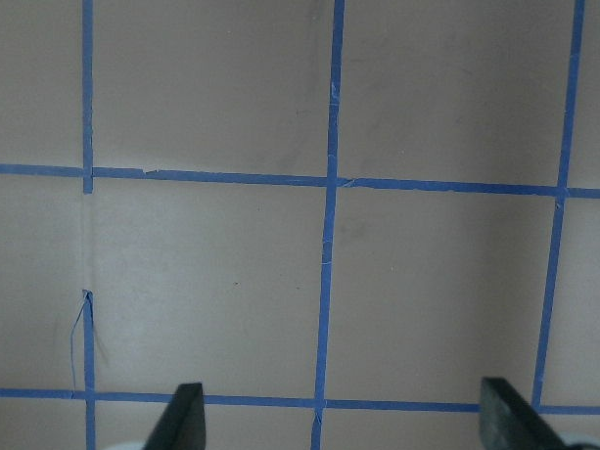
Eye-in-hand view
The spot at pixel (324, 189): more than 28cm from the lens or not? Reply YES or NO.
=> YES.
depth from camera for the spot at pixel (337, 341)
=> ~48.3cm.
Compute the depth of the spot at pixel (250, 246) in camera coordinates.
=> ~47.0cm.
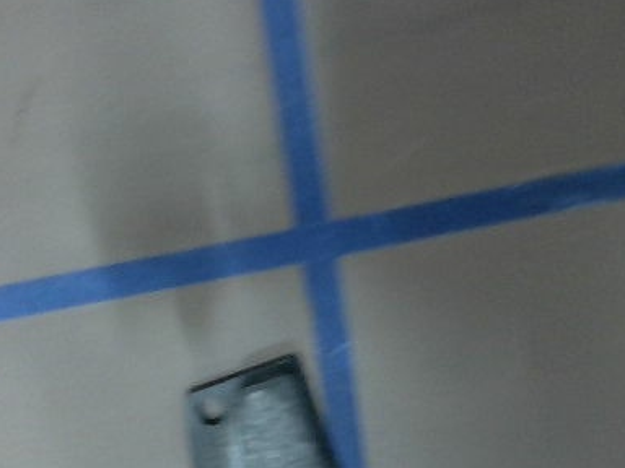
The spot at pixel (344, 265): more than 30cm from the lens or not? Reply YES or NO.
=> NO.
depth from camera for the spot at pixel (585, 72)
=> ~20.1cm.
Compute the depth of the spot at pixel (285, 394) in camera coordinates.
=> ~20.9cm.
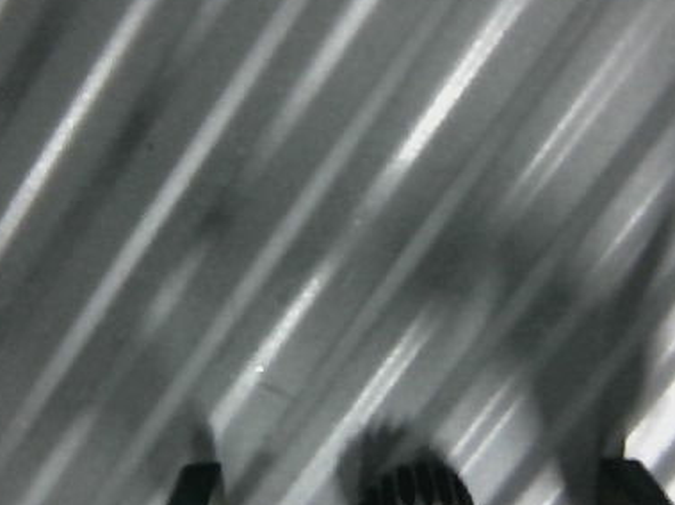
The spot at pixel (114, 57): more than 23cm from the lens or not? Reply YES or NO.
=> NO.
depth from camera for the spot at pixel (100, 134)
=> ~13.9cm.
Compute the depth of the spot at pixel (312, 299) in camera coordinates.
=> ~14.5cm.
